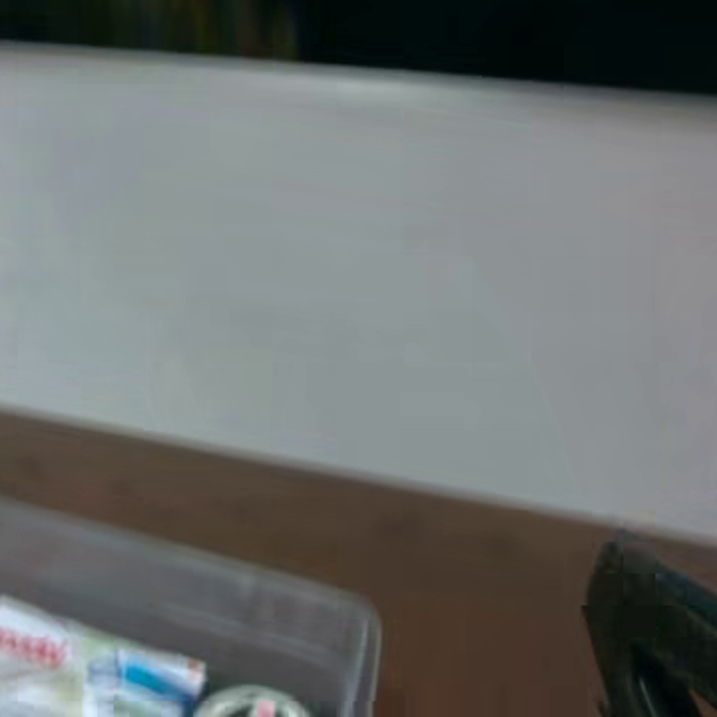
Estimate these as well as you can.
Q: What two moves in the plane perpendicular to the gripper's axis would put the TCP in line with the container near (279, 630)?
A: 0.5 centimetres right, then 18.2 centimetres down
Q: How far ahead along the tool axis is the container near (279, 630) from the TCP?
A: around 16.0 centimetres
